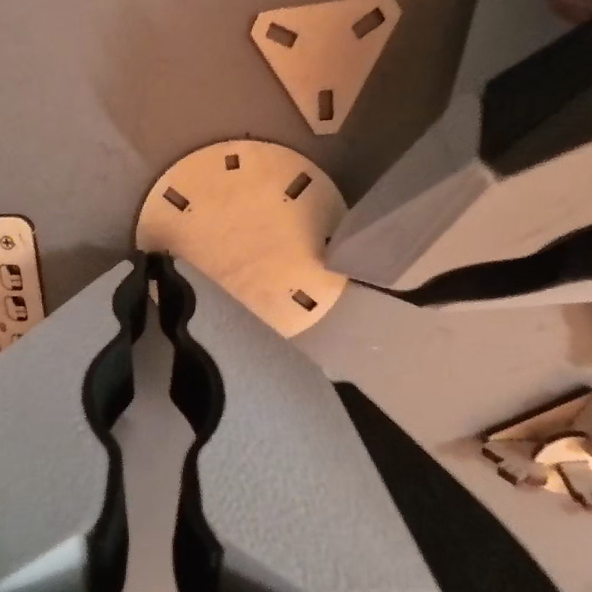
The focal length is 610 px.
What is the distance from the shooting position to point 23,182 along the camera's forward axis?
144 millimetres

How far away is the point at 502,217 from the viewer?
10.0 centimetres

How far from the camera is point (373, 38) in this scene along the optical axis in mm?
136

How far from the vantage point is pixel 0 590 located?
5.8cm

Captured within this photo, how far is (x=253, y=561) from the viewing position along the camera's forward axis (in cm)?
6.8

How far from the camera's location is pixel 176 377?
10.6 centimetres

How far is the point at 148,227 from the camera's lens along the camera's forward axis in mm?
149

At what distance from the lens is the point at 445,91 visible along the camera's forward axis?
0.470 ft

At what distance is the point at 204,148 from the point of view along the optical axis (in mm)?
143
